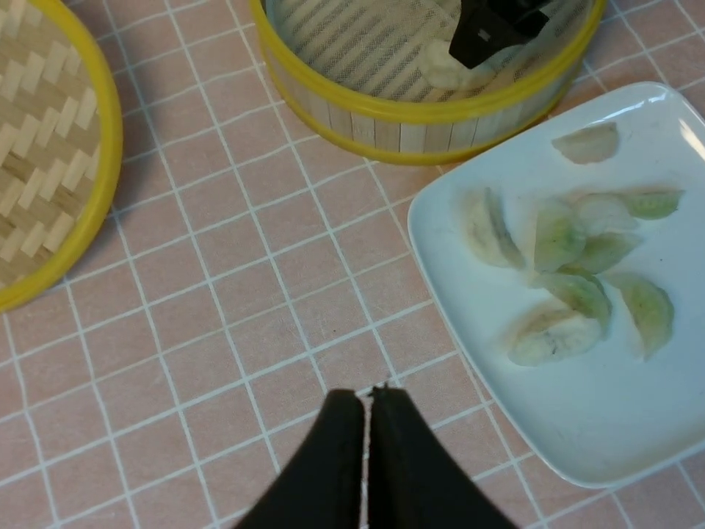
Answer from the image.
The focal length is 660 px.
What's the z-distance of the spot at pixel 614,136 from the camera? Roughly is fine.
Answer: approximately 49 centimeters
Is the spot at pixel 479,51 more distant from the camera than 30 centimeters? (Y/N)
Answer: Y
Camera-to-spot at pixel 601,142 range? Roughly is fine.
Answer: approximately 49 centimeters
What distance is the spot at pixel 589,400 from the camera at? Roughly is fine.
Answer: approximately 44 centimeters
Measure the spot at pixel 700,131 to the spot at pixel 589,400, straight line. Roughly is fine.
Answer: approximately 21 centimeters
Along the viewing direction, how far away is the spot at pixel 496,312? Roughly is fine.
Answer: approximately 46 centimeters
